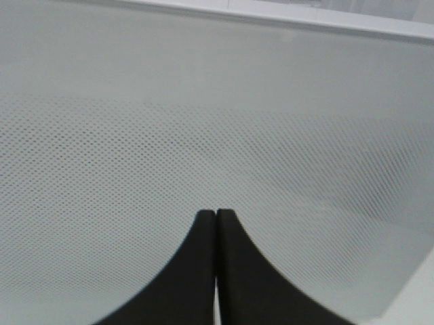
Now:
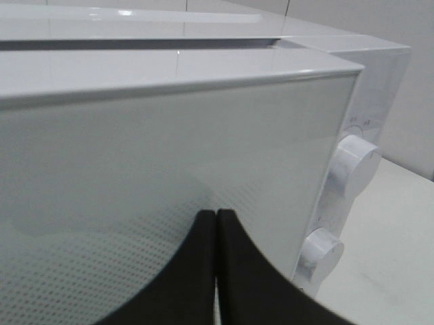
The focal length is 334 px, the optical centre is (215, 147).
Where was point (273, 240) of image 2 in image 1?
[328, 95]
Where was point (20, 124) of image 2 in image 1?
out of view
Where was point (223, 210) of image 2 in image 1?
on the gripper
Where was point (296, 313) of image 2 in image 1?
on the gripper
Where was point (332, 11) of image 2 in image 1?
out of view
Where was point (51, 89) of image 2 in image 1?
out of view
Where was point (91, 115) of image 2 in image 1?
out of view
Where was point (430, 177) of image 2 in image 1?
out of view
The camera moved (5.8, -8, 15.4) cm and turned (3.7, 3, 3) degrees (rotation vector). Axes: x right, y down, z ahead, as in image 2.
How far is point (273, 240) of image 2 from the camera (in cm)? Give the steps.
Match in image 1: (328, 95)
Lens distortion: small
Corrected for the turn = (328, 95) rotated by (-3.7, -3, -3) degrees = (306, 112)
Shift in y = 112 - 240 = -128 px
Pixels from centre = 112 - 147 = -35 px
Depth = (focal length · move down - pixels from centre · move ahead) / shift = (334 · (-8) - (-35) · 15.4) / (-128) = (-2672 - (-539)) / (-128) = -2133 / (-128) = 16.7 cm
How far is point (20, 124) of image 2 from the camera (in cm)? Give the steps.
Match in image 1: out of view, so can't triangulate
Depth by eye ≈ 7.3 cm
